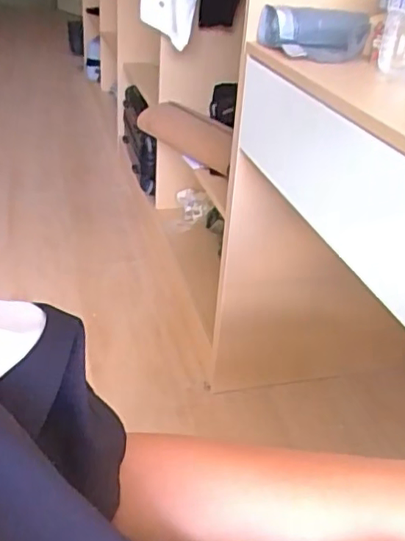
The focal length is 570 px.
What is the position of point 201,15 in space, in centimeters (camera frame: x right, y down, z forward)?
(-0.2, -79.8, 177.9)

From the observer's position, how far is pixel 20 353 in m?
0.260

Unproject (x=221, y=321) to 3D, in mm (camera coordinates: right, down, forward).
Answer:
(47, 123, 1385)

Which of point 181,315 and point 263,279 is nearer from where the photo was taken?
point 263,279

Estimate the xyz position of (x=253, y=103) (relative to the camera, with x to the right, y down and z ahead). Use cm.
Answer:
(9.1, -29.5, 100.3)

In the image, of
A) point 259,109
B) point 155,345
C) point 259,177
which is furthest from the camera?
point 155,345

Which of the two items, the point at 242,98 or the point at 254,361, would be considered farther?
the point at 254,361

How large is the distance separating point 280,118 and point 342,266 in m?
0.387

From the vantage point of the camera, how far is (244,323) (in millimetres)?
1371

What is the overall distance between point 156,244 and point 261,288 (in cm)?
72.1

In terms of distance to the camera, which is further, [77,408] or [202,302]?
[202,302]

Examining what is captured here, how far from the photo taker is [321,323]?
1334 mm

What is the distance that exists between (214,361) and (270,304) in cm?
21.5

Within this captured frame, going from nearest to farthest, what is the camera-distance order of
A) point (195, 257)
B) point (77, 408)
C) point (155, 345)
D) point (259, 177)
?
1. point (77, 408)
2. point (259, 177)
3. point (155, 345)
4. point (195, 257)

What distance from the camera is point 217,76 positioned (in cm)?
165.9

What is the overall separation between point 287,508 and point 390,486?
5.2 centimetres

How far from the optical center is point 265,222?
1215 mm

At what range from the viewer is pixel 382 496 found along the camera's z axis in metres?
0.278

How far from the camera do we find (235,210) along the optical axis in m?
1.201

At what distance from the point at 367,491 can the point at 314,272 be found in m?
1.010

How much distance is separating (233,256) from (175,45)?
2.432 feet

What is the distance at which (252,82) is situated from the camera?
0.981m

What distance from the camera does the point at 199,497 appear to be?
292 mm
